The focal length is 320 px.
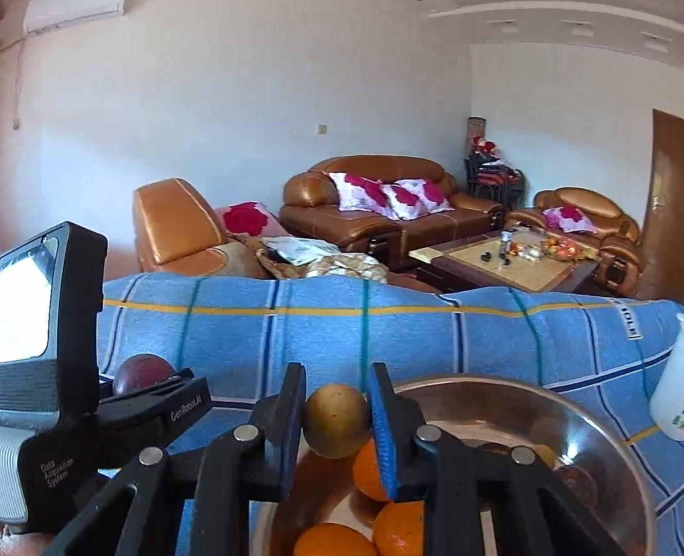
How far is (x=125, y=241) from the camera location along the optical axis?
188.6cm

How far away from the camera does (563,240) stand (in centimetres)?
166.9

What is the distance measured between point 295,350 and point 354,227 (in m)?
1.781

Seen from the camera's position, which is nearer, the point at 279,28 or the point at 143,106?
the point at 143,106

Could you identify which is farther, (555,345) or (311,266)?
(311,266)

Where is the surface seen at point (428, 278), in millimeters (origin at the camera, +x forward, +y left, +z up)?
(1507, -423, -1)

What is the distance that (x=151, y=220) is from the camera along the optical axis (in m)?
1.023

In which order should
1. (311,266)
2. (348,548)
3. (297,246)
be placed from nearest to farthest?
1. (348,548)
2. (311,266)
3. (297,246)

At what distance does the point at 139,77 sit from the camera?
154.2cm

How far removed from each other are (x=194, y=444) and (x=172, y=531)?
163mm

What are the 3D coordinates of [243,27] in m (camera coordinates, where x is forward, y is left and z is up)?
(1.833, 0.761, 2.003)

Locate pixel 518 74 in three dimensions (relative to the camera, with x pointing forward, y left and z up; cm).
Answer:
(309.1, -237.1, 273.7)

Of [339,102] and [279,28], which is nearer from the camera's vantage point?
[279,28]

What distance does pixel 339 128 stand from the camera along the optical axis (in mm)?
2688

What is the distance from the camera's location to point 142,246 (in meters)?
1.233

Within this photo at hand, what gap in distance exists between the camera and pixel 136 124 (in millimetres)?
1662

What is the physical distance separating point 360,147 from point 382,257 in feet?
4.528

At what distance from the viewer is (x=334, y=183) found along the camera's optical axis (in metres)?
2.389

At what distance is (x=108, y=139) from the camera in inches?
61.95

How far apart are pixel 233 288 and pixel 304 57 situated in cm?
275.6

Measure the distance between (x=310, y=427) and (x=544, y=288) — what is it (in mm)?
1443

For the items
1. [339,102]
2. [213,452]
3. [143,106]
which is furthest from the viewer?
[339,102]

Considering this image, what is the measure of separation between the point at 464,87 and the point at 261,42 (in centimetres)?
291.2
